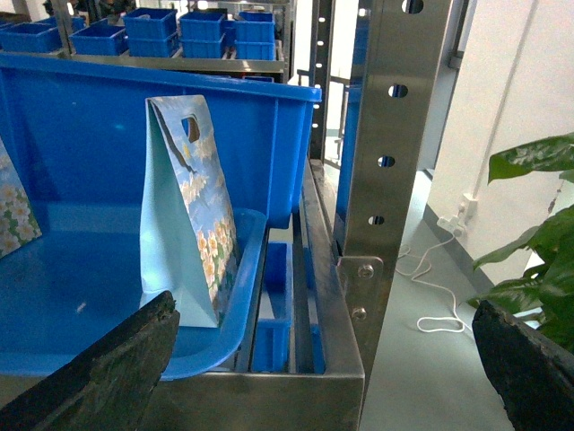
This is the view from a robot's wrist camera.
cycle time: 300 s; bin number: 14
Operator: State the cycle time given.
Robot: The cycle time is 300 s.
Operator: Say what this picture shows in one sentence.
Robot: A light blue and white patterned package with a hole near its top stands in a blue bin, next to a metal frame with a row of round holes in its upright.
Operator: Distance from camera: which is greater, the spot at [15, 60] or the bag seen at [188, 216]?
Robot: spot at [15, 60]
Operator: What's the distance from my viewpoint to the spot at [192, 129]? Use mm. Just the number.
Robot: 268
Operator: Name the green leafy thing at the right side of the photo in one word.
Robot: Plant
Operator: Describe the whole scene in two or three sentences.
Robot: A blue bin on a metal frame holds a patterned package, with part of another one at the left edge, and more blue bins sit higher up behind it. To the right are a metal upright with round holes, a white wall, a pale cable on a grey floor and a green plant. Dark gripper fingers reach in from the lower corners.
